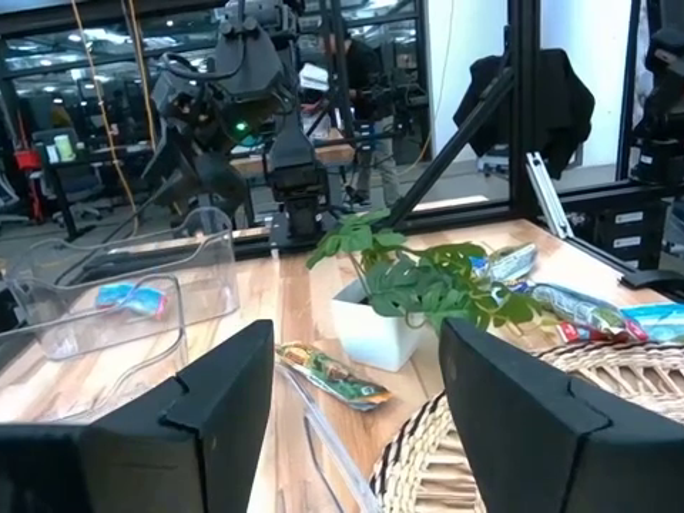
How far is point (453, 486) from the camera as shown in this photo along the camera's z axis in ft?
0.938

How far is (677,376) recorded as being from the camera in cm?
35.4

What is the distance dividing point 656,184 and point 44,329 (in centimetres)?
91.8

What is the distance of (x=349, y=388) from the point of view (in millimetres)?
392

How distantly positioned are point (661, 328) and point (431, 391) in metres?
0.208

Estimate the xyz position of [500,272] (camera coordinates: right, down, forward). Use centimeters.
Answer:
(19.3, 2.0, 57.3)

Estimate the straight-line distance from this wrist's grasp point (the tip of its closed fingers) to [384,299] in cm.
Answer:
25.8

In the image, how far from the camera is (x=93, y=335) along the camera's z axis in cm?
53.1

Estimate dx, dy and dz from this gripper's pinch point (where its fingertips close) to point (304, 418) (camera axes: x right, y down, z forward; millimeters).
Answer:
(-36, 112, 264)

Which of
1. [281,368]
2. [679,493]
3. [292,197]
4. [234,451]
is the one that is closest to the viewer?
[679,493]

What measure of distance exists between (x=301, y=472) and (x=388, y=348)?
0.134 metres

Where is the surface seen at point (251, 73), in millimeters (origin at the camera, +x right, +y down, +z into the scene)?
(-90, -181, 451)

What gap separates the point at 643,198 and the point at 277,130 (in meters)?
0.594

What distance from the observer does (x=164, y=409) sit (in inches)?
2.47

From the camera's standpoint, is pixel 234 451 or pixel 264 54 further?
pixel 264 54

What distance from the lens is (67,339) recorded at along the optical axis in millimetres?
522

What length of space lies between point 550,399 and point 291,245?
702 mm

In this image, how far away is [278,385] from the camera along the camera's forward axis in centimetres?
41.7

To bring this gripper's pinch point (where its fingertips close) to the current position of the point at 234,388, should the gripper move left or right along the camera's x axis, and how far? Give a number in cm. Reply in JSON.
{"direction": "left", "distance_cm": 2.2}

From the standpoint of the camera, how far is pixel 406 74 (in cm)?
352.9

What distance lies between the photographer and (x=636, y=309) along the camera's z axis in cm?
42.5

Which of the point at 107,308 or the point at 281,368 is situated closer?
the point at 281,368

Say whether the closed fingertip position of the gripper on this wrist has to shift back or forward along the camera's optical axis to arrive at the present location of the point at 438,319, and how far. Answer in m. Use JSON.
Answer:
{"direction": "forward", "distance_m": 0.239}

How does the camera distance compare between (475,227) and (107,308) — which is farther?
(475,227)

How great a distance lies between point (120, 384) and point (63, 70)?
414.8cm

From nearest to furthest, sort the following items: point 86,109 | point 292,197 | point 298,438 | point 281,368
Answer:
point 298,438 → point 281,368 → point 292,197 → point 86,109

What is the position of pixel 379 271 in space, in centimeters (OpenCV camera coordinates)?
(3.1, 1.2, 38.2)
